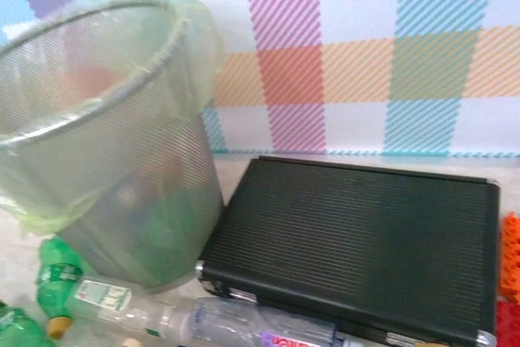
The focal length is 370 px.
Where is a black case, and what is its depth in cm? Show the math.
Pixel: (382, 252)
Edges: (209, 239), (496, 269)
Size in pixels = √((496 - 209)² + (269 - 239)²) = 289 px
Physical size ≈ 29.3 cm
Distance = focal length · physical size / size in pixels = 370 · 29.3 / 289 = 37.5 cm
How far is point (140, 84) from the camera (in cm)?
29.1
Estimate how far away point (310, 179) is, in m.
0.47
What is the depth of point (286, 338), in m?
0.36
